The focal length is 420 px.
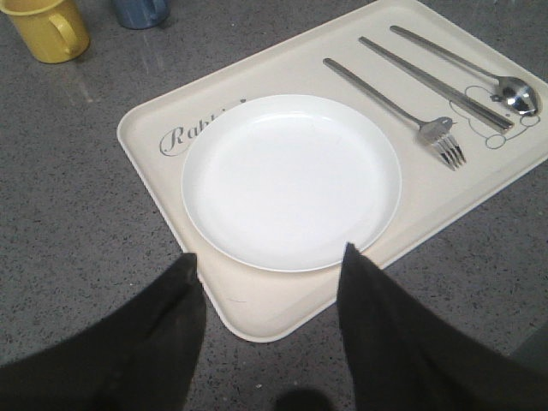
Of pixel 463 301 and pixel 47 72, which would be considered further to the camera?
pixel 47 72

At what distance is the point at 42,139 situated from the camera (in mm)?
416

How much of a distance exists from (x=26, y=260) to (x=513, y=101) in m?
0.456

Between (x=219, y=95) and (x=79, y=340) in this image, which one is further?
(x=219, y=95)

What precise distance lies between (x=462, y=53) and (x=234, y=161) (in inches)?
10.96

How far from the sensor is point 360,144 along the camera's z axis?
385mm

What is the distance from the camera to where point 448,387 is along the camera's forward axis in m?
0.065

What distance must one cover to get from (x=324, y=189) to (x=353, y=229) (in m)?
0.045

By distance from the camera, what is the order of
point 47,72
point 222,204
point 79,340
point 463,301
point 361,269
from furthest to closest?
point 47,72, point 222,204, point 463,301, point 361,269, point 79,340

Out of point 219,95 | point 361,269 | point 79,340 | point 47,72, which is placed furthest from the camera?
point 47,72

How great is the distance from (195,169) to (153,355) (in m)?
0.297

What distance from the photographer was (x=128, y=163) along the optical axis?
394 millimetres

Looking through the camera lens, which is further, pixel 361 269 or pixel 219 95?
pixel 219 95

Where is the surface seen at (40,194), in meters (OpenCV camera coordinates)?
(-0.208, 0.007, 0.377)

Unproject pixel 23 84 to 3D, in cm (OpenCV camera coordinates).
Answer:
(-27.7, -11.3, 46.7)

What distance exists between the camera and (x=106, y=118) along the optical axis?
1.408ft

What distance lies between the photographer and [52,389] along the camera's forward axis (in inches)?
2.34

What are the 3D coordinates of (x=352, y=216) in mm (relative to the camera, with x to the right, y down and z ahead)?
(64, 24, 344)

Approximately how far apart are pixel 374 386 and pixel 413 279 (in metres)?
0.238

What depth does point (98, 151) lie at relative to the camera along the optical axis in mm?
404

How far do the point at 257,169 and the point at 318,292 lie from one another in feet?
0.410

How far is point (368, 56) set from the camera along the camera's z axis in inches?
18.19

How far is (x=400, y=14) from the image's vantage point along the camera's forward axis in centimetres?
50.3
